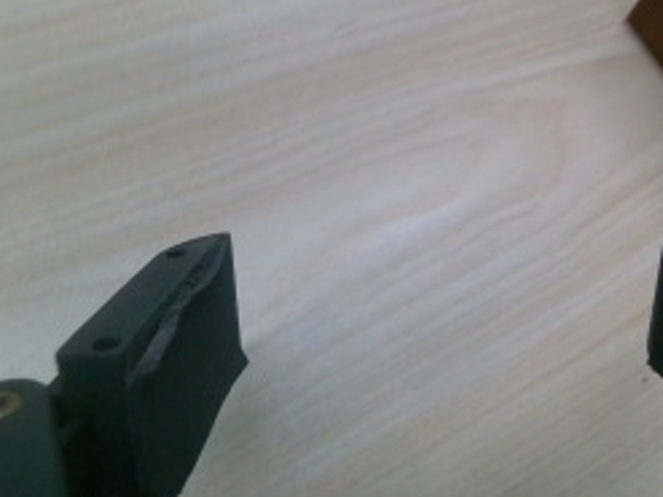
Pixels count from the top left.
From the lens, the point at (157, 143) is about 152 mm away.
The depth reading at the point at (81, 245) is 141 mm.
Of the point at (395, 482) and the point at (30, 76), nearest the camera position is the point at (395, 482).
